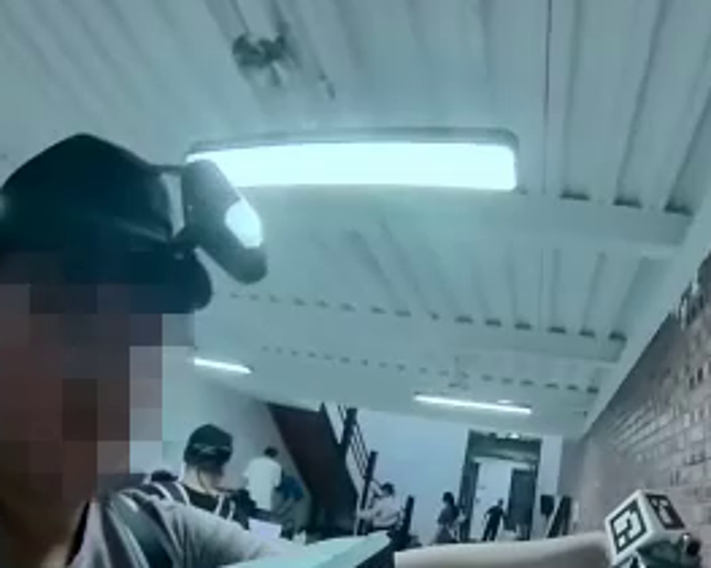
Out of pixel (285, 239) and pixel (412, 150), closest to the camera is pixel (412, 150).
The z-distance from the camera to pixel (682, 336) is 108 centimeters.
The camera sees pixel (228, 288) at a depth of 395 centimeters.
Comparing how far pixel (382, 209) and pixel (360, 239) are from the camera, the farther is pixel (360, 239).
